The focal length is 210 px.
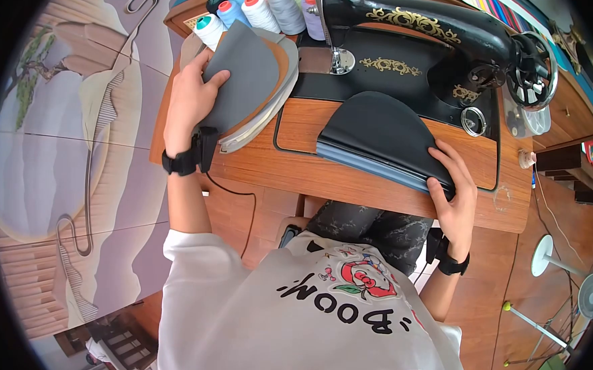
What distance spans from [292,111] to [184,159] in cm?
20.2

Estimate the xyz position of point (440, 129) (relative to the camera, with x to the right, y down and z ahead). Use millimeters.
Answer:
(243, -96, 278)

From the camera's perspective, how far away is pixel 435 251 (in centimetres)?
28.6

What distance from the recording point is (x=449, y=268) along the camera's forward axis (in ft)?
0.795

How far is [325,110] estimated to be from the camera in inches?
13.26

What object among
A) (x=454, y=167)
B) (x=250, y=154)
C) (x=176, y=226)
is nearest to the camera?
(x=454, y=167)

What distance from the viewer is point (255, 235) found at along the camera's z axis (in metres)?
1.166

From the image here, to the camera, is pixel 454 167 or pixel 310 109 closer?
pixel 454 167

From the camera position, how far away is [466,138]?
0.265 metres

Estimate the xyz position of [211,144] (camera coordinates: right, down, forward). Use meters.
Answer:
(-0.130, -0.062, 0.291)

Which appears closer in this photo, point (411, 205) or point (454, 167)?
point (454, 167)

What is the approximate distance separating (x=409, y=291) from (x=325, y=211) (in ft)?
0.961

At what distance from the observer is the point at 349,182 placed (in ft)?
1.054

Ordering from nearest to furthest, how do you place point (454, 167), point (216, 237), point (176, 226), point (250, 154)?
point (454, 167) < point (176, 226) < point (216, 237) < point (250, 154)

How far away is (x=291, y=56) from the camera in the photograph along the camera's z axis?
0.312m

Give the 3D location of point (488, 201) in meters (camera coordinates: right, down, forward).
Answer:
(0.342, 0.028, 0.248)

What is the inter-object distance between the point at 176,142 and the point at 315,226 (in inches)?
15.66

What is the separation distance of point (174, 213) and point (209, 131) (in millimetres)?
136

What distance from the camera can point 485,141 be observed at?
25.1 centimetres

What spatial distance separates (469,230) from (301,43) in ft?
1.483

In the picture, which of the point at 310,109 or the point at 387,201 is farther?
the point at 310,109

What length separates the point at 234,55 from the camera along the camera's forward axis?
0.259 metres

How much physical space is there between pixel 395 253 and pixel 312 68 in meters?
0.476
